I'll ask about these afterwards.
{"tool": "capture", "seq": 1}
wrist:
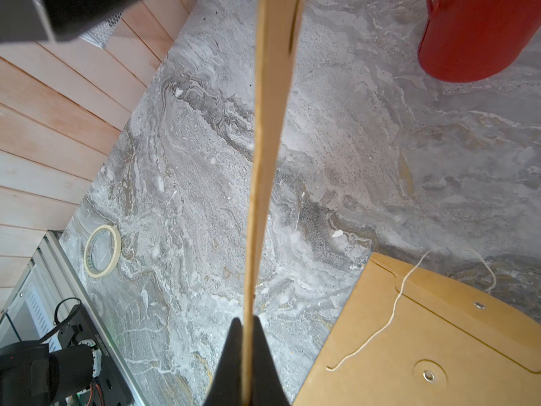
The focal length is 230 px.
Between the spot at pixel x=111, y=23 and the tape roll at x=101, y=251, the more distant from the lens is the tape roll at x=101, y=251.
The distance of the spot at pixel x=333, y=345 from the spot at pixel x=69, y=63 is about 23 inches.
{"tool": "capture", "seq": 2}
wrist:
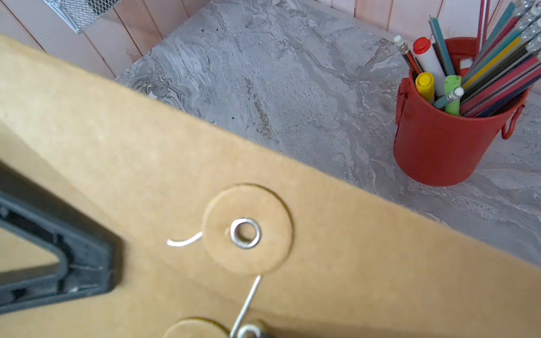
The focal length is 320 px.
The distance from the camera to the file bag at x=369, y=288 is 3 inches.
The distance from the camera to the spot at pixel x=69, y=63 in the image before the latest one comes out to 15 inches.
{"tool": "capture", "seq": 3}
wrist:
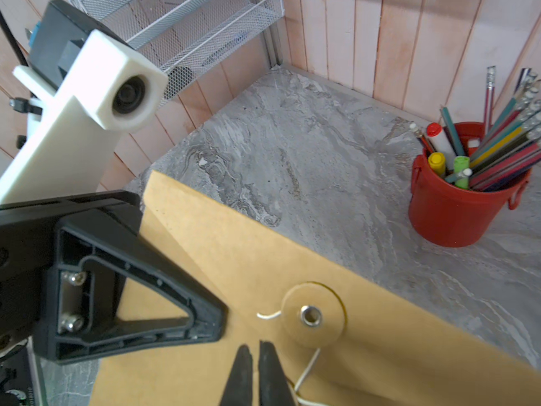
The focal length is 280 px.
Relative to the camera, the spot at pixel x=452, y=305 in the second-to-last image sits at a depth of 3 inches.
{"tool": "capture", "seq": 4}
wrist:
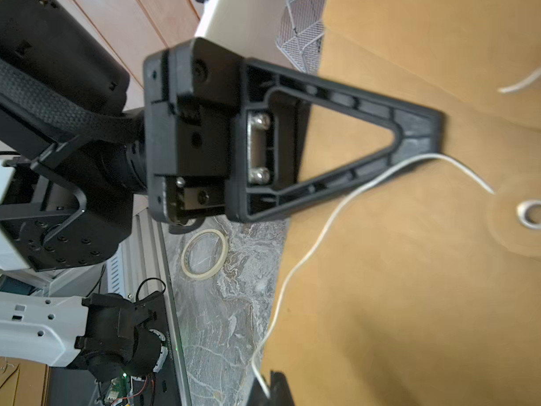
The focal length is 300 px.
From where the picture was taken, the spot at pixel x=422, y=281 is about 4 inches away.
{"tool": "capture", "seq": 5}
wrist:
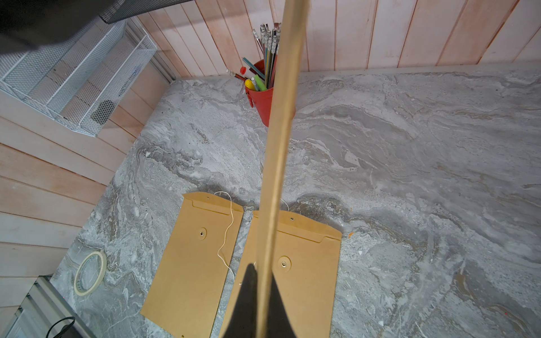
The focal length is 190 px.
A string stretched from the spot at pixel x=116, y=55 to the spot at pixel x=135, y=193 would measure 15 inches.
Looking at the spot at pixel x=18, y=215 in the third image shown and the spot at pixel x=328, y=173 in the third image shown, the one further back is the spot at pixel x=328, y=173 in the third image shown.
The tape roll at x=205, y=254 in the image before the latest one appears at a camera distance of 21 inches.
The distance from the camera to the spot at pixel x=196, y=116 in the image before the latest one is 4 inches.
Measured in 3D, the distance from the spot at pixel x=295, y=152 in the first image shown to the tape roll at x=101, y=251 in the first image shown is 16 inches.
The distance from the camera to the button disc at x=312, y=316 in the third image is 4 inches.
